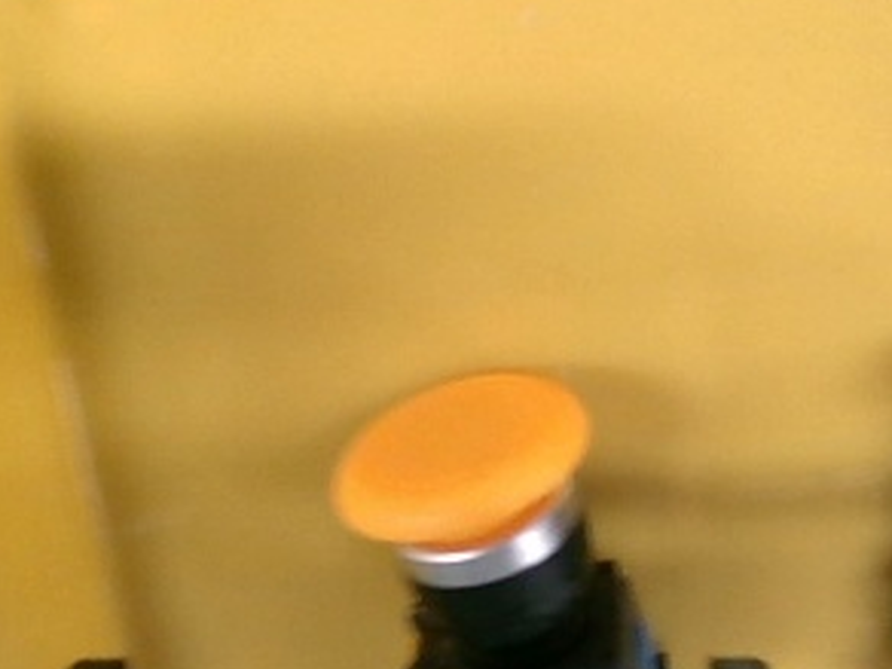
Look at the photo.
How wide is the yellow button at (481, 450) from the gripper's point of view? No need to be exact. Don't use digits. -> four centimetres
